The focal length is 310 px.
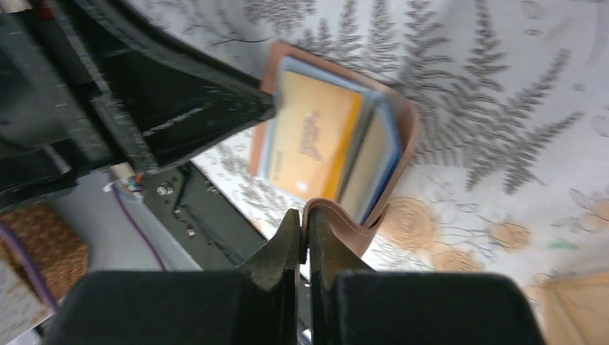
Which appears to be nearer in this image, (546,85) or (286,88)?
(546,85)

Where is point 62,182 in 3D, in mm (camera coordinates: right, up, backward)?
(-211, -5, -264)

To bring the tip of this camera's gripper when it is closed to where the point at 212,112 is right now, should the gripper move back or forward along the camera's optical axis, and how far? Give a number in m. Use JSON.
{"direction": "forward", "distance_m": 0.029}

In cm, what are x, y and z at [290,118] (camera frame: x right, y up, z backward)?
(-1.1, 3.8, -20.5)

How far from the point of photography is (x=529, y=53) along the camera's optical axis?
0.138 meters

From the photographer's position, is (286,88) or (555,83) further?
(286,88)

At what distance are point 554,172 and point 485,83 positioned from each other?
55mm

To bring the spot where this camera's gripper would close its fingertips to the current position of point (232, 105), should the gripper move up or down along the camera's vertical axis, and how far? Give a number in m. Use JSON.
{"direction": "up", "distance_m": 0.060}

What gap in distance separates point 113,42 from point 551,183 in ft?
0.715

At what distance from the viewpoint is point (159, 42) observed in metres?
0.148

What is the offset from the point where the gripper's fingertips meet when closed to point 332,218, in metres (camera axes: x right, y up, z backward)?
(0.013, -0.002, -0.001)

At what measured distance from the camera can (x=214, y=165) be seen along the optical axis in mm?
284

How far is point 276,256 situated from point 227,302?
0.055 meters

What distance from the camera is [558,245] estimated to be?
0.161 metres

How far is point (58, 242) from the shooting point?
0.522 metres

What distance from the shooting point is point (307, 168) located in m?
0.215

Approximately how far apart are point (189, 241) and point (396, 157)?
264 mm

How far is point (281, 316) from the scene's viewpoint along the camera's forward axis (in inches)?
2.01

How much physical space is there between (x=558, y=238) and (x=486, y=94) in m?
0.084

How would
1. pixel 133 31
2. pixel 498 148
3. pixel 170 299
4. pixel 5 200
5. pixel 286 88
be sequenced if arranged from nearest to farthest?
pixel 170 299 → pixel 133 31 → pixel 498 148 → pixel 286 88 → pixel 5 200

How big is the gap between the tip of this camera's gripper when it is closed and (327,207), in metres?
0.012

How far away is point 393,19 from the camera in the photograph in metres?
0.162

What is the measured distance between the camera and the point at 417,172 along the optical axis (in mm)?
186

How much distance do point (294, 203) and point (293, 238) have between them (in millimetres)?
149

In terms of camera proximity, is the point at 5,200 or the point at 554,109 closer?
the point at 554,109

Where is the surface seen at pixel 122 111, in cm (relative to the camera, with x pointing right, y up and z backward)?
(-8.8, 3.1, -14.7)

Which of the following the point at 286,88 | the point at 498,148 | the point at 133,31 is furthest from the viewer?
the point at 286,88
